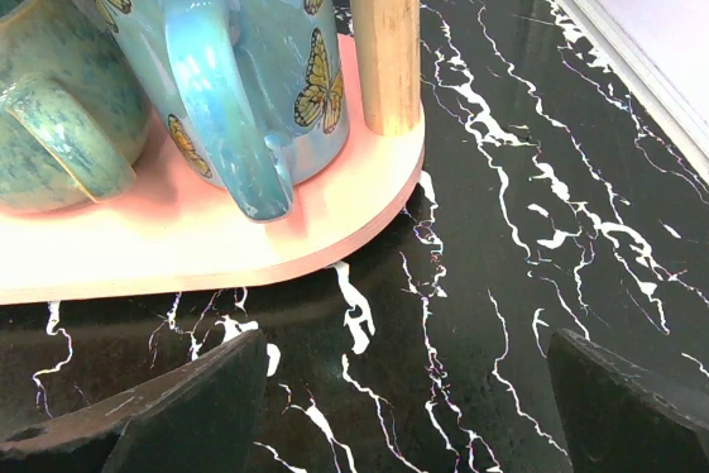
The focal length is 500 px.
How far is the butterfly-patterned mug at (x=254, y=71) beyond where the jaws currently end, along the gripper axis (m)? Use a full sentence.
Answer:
Counting only the direction the gripper points, the butterfly-patterned mug at (x=254, y=71) is ahead of the jaw tips by 0.087 metres.
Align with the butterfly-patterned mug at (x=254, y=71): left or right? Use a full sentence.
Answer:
In the photo, the butterfly-patterned mug at (x=254, y=71) is found to the left of the gripper.
